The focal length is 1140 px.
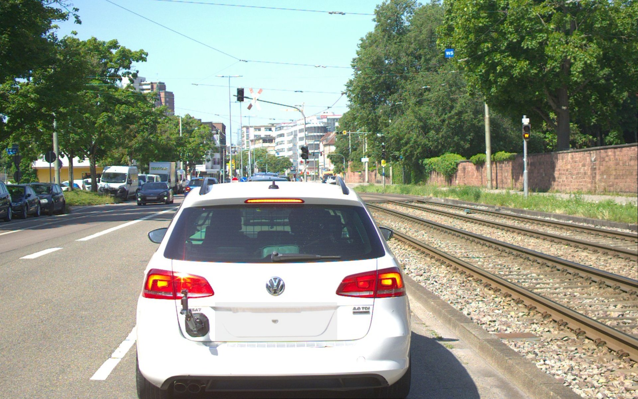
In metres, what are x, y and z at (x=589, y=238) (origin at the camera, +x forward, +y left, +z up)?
(24.52, -5.87, -0.93)

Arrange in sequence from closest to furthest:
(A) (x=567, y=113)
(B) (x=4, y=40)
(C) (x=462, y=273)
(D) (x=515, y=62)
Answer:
(C) (x=462, y=273), (B) (x=4, y=40), (D) (x=515, y=62), (A) (x=567, y=113)

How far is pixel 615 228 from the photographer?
90.3ft

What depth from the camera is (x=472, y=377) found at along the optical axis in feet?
27.9

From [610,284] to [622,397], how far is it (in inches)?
296

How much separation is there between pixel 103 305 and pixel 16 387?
4818 millimetres

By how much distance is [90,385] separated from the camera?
8107 millimetres

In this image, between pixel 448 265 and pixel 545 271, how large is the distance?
1606 millimetres

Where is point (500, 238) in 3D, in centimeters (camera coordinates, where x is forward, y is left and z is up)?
(2567, -413, -96)

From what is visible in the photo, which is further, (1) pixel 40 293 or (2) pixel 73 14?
(2) pixel 73 14

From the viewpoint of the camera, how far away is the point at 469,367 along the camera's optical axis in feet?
29.4

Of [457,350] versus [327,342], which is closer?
[327,342]

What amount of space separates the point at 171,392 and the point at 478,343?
4.34m

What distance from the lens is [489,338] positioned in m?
9.60

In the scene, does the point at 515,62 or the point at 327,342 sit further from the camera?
the point at 515,62

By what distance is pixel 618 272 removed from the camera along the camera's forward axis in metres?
16.7

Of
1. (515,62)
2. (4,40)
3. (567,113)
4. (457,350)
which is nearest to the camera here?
(457,350)

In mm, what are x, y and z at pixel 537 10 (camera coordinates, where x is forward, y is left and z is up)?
(52235, -10106, 8416)

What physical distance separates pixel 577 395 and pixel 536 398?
1.53ft

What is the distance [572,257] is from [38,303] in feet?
32.6

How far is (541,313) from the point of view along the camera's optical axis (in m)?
12.2

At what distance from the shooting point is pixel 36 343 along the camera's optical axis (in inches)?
399

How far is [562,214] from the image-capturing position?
33.2 metres
